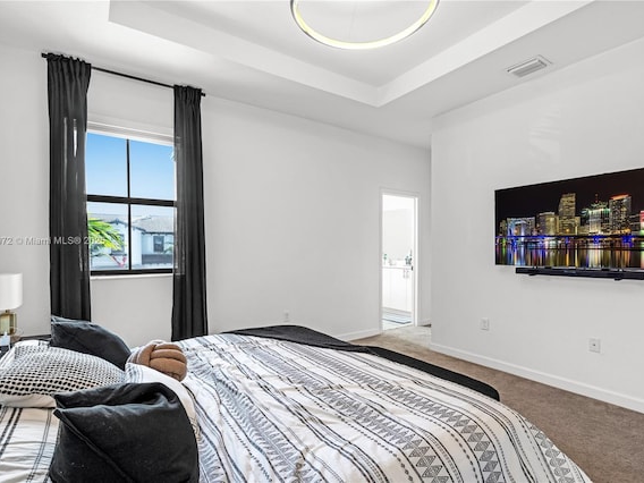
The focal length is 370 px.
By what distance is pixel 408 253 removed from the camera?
752 cm

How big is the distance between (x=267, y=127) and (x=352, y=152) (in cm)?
128

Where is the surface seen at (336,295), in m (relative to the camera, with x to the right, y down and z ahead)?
(0.18, 0.70, 4.80)

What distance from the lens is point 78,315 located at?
297 centimetres

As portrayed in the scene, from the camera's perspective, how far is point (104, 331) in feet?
6.24

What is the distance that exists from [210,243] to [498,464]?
322cm

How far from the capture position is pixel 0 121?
2859 mm

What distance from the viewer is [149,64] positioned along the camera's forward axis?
10.5 ft

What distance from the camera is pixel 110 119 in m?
3.28

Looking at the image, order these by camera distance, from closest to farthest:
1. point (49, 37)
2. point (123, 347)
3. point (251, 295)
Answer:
point (123, 347), point (49, 37), point (251, 295)

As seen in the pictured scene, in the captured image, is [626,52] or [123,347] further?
[626,52]

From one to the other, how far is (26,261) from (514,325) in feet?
14.3

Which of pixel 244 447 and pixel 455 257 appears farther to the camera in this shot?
pixel 455 257

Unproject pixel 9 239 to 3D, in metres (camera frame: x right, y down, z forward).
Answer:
(-2.43, -0.01, 2.88)

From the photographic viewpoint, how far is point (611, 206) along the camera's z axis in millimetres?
2907

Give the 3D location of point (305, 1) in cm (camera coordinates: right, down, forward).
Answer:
(-12, -172, 266)

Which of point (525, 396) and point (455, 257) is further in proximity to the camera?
point (455, 257)

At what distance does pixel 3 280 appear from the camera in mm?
2403

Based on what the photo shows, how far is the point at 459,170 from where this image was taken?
4.16 m

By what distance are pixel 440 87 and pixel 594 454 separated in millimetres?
3150

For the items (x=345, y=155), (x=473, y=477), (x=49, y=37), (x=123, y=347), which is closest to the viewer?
(x=473, y=477)

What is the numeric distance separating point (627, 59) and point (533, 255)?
170 cm

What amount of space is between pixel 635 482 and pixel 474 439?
1.48 metres
